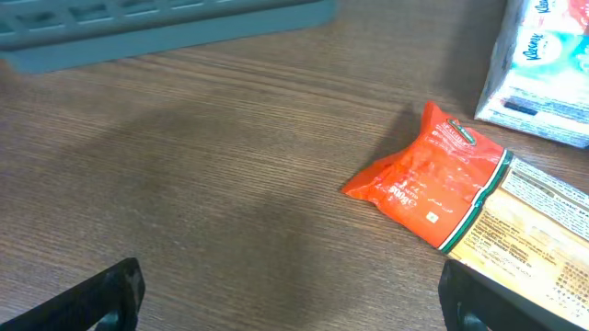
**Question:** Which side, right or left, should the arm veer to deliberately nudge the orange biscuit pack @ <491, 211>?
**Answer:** right

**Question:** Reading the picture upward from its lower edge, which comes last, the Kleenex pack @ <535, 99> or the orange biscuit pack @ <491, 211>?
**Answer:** the Kleenex pack

